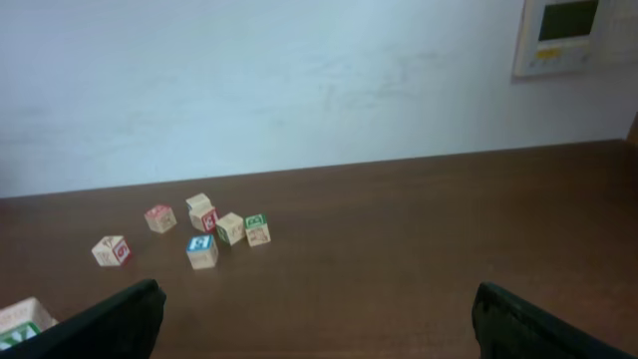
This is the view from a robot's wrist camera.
Sideways distance, fingertips to the blue-and-white cube near 202,252?
A. 5.8 inches left
B. 5.8 inches right
Answer:
A
How far to go forward till I'm level with the blue-and-white cube near 202,252?
A. 5.6 inches
B. 10.3 inches
Answer:
B
